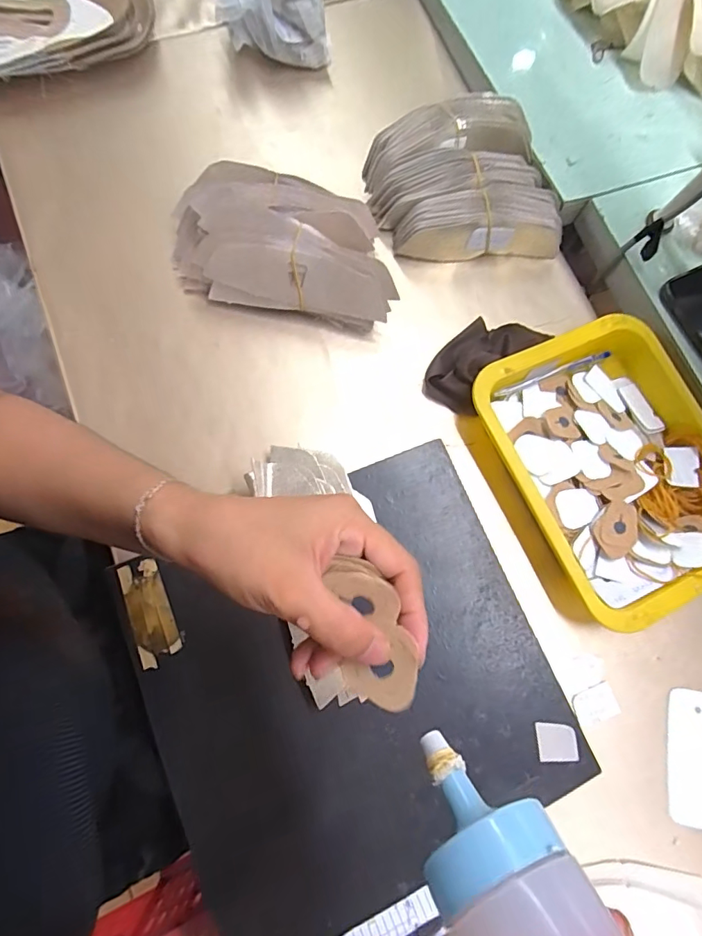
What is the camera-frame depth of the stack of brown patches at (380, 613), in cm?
22.0
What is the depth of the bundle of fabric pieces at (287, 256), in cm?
46.2
